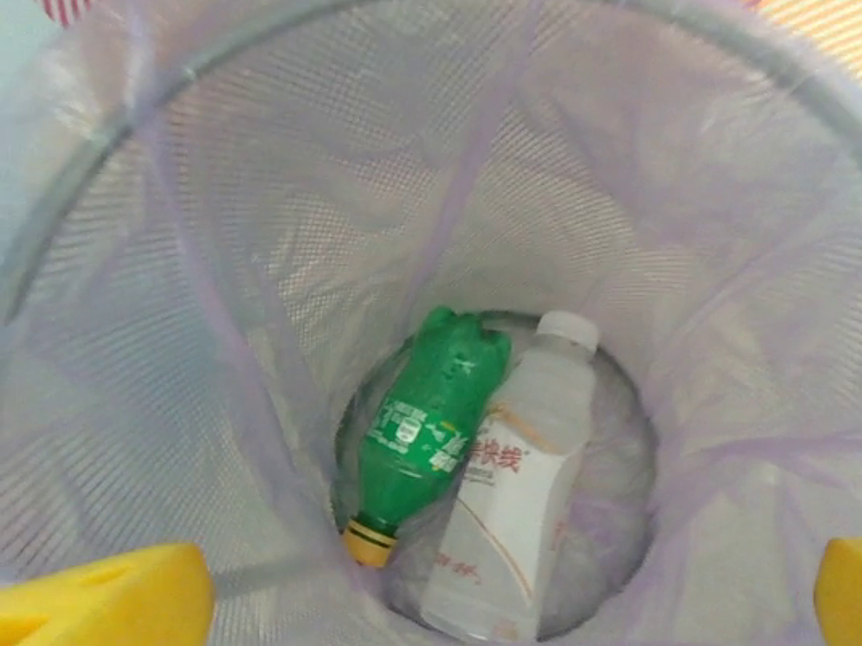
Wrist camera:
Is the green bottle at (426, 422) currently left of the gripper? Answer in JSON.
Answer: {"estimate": true}
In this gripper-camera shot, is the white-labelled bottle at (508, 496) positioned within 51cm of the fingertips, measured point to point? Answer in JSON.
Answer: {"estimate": true}
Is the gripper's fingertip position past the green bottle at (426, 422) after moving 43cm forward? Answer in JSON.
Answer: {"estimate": true}
